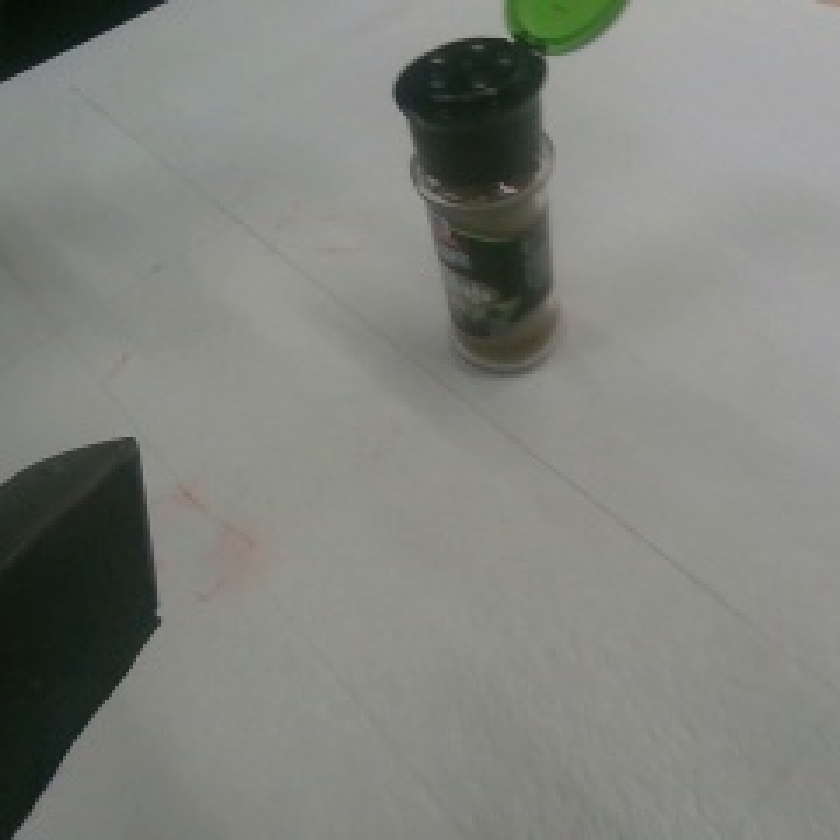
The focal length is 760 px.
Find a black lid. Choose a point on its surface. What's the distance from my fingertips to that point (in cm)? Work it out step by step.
Where the fingertips would meet: at (517, 463), depth: about 11.2 cm
Black lid: at (470, 85), depth: about 19.4 cm
Ahead = object depth - fingertip depth = 19.4 - 11.2 = 8.2 cm
Right of the fingertips: about -0.5 cm
Down from the fingertips: about -9.2 cm
Straight-line distance = sqrt(ahead^2 + right^2 + down^2) = sqrt(8.2^2 + (-0.5)^2 + (-9.2)^2) = 12.3 cm
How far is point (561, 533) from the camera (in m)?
0.233
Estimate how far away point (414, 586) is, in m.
0.230
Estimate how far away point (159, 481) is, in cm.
26.8
